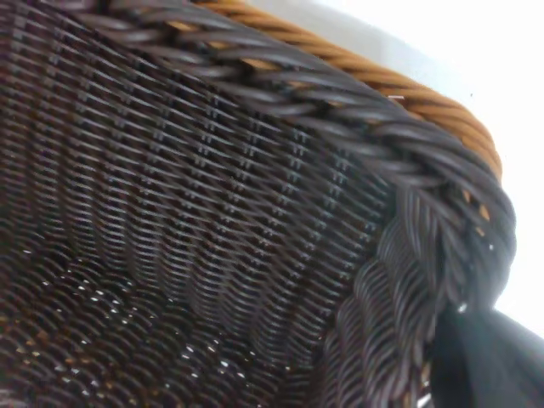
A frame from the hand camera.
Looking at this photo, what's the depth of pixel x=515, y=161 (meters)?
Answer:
0.251
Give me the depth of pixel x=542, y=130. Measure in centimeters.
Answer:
24.3
